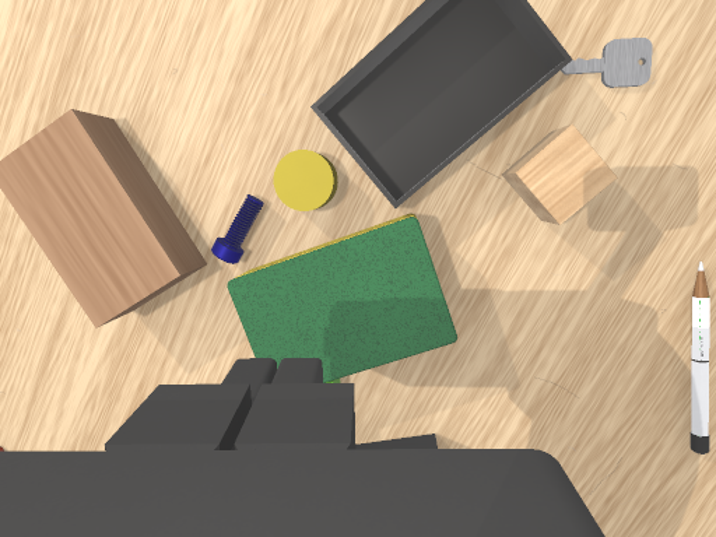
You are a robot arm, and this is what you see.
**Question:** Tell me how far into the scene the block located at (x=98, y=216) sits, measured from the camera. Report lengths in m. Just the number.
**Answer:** 0.274

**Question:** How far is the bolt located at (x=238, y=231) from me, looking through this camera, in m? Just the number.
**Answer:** 0.295

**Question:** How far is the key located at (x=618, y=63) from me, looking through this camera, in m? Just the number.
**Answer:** 0.271

